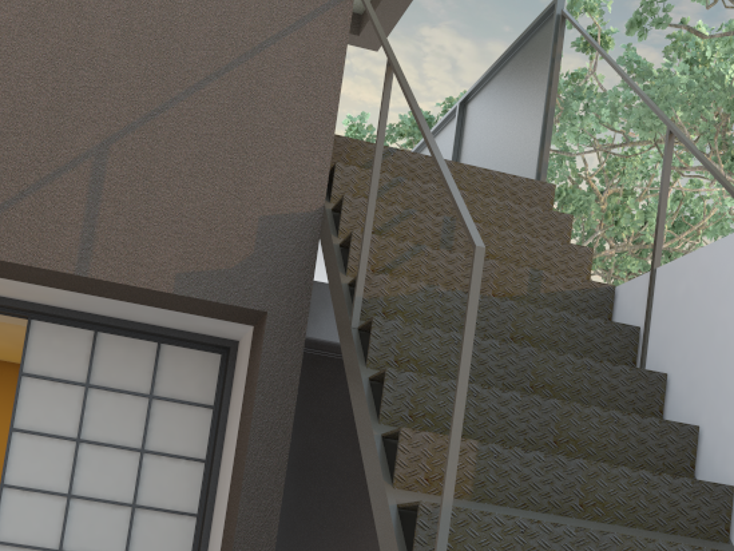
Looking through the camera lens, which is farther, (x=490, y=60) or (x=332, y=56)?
(x=490, y=60)

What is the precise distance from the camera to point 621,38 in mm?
18917

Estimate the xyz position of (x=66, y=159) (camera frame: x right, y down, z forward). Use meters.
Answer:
(-1.22, -0.46, 4.84)

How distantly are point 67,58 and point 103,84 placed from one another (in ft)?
0.58

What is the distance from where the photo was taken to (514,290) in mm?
4742

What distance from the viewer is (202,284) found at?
488 cm

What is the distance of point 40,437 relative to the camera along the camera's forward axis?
5303 millimetres

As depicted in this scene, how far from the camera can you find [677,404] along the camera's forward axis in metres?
4.21

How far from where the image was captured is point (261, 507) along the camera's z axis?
474cm

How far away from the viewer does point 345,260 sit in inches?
189

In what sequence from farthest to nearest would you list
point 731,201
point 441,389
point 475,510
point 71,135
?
point 731,201 > point 71,135 > point 441,389 > point 475,510

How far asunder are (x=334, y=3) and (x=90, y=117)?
1185 millimetres

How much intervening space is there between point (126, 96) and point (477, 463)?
2356 mm

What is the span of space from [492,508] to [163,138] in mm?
2307

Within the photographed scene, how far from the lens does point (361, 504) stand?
5.29 metres

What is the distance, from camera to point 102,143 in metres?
4.90

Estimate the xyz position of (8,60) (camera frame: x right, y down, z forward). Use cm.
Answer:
(-144, -86, 487)

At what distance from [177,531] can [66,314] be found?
44.2 inches

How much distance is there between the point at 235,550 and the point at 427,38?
593 inches

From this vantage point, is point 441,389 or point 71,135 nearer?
point 441,389

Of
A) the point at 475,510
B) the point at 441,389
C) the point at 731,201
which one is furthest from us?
the point at 731,201

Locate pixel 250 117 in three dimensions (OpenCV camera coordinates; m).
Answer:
(-0.49, -0.65, 5.11)
